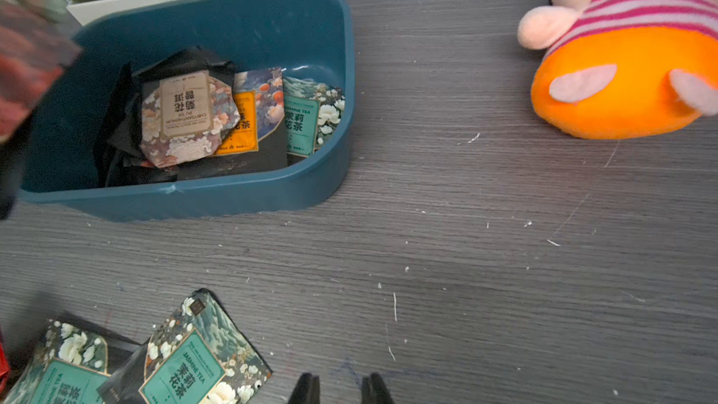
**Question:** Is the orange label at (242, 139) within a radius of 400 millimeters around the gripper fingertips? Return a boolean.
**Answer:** True

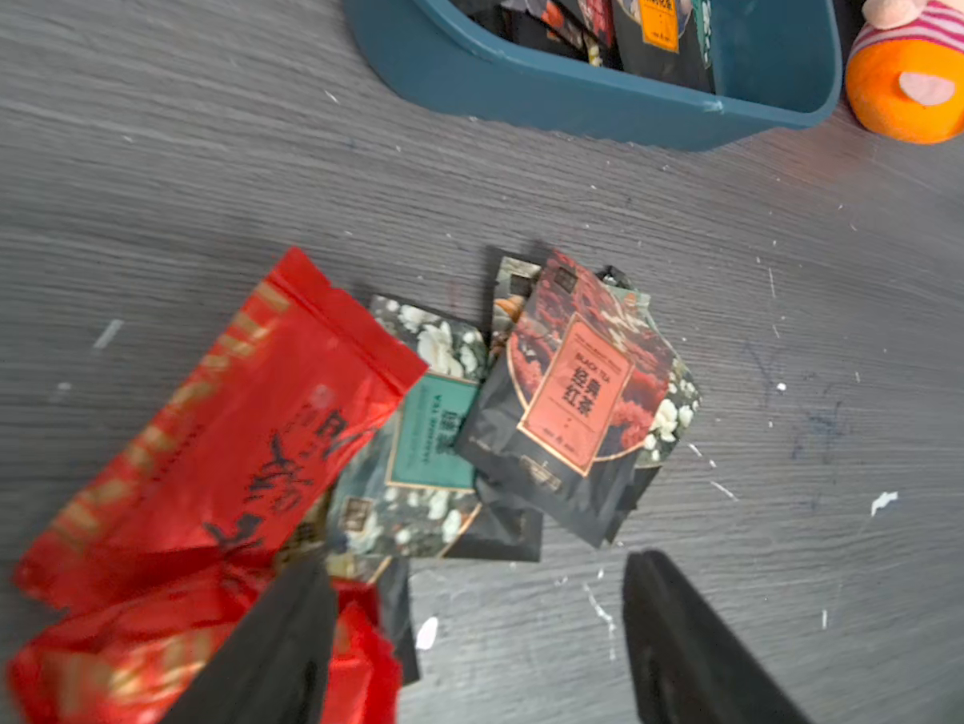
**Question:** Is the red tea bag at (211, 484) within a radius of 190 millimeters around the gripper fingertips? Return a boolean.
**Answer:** True

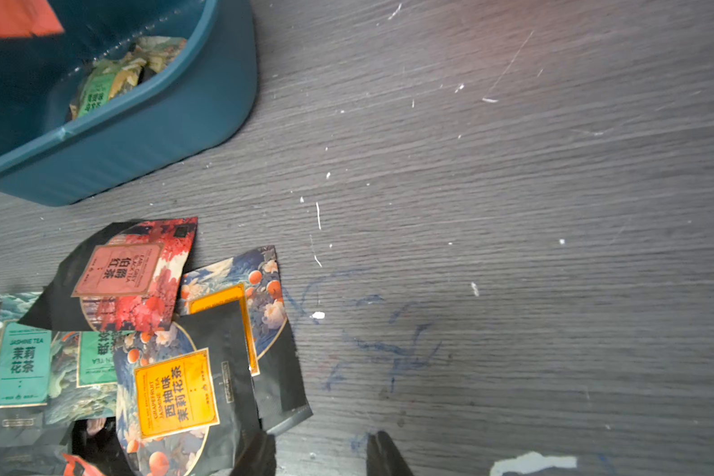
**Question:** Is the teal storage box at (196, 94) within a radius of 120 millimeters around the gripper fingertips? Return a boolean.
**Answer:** False

